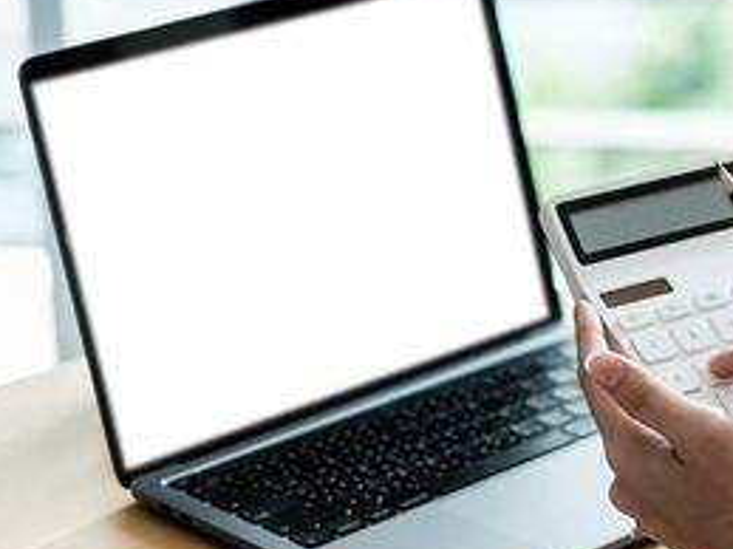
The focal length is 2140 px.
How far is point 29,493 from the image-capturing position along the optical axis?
1240 mm

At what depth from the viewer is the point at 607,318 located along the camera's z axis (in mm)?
1136

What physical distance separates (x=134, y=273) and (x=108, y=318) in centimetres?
3

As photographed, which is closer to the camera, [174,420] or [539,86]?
[174,420]

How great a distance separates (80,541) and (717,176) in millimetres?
412

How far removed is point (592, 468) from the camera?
1.21 meters

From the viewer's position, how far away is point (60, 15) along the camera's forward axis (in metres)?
2.65

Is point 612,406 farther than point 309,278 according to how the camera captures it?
No

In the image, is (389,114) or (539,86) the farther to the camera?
(539,86)

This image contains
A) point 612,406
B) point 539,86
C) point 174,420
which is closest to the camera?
point 612,406

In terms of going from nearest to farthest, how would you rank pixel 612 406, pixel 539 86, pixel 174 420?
pixel 612 406 → pixel 174 420 → pixel 539 86

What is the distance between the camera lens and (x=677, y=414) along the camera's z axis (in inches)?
38.6

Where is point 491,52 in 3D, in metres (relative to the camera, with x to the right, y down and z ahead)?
(0.08, -0.14, 1.37)

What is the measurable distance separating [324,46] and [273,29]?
36mm

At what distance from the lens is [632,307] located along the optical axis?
1147mm

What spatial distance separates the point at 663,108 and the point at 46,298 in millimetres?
935

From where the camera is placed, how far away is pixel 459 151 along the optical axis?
4.44 feet

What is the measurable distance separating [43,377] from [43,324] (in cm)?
174

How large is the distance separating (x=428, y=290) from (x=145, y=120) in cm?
22

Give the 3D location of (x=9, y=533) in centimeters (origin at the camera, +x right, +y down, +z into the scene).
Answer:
(-19, 14, 118)

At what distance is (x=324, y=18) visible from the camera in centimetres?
130

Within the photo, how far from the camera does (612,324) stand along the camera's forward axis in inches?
44.6

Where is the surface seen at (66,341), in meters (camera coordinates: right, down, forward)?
(-0.35, 0.08, 2.53)
